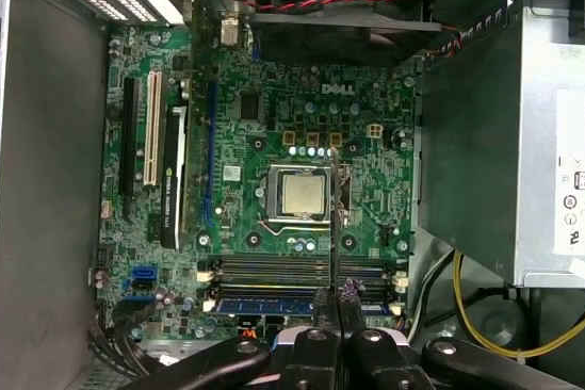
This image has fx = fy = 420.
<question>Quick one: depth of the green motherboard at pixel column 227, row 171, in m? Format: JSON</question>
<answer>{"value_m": 0.333}</answer>
